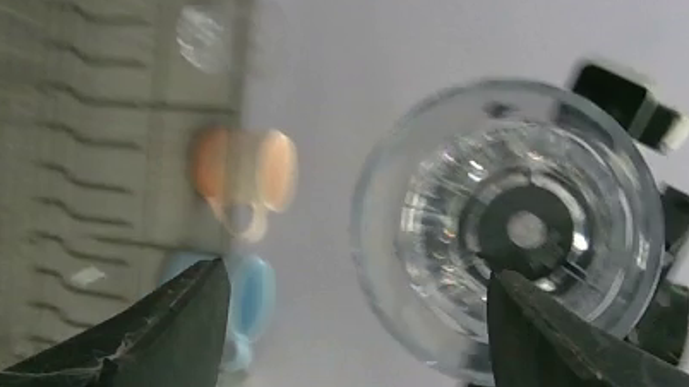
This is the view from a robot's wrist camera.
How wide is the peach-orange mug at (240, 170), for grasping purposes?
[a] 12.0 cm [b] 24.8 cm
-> a
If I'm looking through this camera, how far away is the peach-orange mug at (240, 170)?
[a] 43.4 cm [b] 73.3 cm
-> b
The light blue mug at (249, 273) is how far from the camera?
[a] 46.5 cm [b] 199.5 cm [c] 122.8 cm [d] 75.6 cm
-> d
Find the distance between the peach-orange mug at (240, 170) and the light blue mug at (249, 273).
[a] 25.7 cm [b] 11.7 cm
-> b
